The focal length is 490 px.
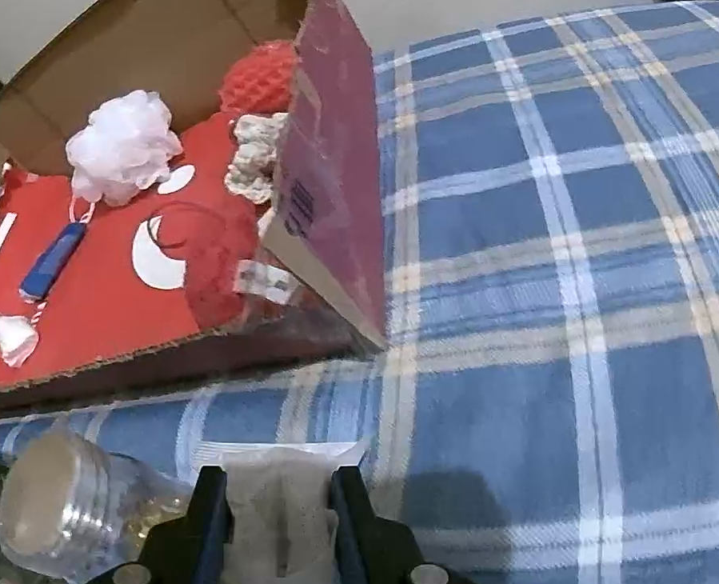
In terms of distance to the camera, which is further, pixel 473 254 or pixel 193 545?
pixel 473 254

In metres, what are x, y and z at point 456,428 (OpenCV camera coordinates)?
(0.031, 0.042, 0.150)

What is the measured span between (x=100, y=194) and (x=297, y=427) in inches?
10.72

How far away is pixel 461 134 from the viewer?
23.9 cm

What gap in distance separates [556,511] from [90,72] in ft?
1.397

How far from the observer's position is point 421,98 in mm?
275

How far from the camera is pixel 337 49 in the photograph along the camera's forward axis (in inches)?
9.35

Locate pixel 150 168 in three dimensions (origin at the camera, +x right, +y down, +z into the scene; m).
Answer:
(-0.149, -0.095, 0.333)

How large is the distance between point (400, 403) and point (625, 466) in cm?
7.8

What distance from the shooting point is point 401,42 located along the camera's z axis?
3.718 feet

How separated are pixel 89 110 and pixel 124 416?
299mm

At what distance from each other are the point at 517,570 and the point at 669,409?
6.5cm

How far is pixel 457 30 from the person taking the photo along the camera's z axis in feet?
3.575

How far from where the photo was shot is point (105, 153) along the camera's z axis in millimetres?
314

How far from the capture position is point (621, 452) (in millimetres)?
123

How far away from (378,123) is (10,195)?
361 millimetres

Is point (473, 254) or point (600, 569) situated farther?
point (473, 254)

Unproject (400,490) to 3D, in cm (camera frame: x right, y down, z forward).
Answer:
(1.4, 6.0, 14.4)

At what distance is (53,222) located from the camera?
39.2cm

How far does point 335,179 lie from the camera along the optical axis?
0.587 feet

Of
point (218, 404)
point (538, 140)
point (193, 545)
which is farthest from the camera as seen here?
point (538, 140)

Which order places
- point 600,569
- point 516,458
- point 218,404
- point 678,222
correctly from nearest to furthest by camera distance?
point 600,569 < point 516,458 < point 678,222 < point 218,404

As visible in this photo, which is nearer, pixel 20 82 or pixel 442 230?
pixel 442 230
